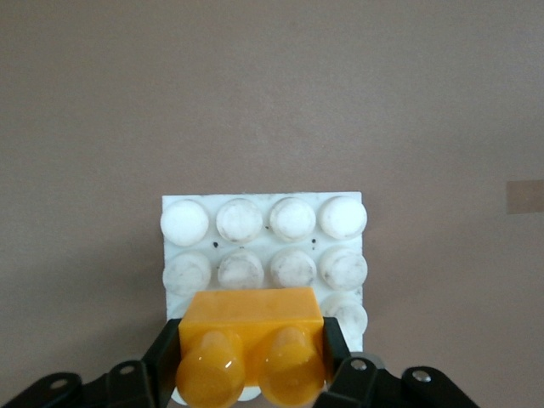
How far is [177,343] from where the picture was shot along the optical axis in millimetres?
146

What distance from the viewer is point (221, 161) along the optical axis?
0.212 m

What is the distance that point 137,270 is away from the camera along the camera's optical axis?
20.8 centimetres

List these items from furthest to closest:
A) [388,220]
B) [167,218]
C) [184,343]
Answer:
[388,220]
[167,218]
[184,343]

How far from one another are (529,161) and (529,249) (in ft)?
0.208

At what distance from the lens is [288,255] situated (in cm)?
19.5

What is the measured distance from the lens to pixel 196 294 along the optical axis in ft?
0.536

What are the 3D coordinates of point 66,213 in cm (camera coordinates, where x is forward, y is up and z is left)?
(20.3, -0.4, 12.9)

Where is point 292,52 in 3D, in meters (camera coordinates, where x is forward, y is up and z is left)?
(0.214, 0.102, -0.012)

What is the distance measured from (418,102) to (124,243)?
0.216 meters

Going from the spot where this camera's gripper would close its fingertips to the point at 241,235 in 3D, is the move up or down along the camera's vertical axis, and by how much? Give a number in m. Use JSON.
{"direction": "up", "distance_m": 0.046}

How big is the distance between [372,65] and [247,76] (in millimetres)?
84

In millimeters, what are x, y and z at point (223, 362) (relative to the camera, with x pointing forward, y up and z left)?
(124, -58, 19)

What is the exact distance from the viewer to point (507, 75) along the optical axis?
231mm

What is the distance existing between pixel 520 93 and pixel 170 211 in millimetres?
253

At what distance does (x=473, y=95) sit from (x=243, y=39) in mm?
163

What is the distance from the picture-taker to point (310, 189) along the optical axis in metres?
0.218

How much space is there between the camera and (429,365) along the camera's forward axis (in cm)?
23.2

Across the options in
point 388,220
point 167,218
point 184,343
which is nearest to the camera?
point 184,343

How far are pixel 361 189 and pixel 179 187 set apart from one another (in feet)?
0.392

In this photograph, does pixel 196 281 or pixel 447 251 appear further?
pixel 447 251

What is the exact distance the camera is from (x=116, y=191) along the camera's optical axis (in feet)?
0.674

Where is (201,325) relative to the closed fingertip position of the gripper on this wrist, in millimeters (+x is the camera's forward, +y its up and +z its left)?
(-26, 13, 20)

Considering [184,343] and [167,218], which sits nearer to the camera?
[184,343]

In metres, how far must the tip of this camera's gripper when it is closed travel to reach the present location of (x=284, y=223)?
0.062

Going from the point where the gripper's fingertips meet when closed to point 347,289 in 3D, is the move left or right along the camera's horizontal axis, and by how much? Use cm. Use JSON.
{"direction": "right", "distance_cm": 5.5}

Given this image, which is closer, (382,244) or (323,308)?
(323,308)
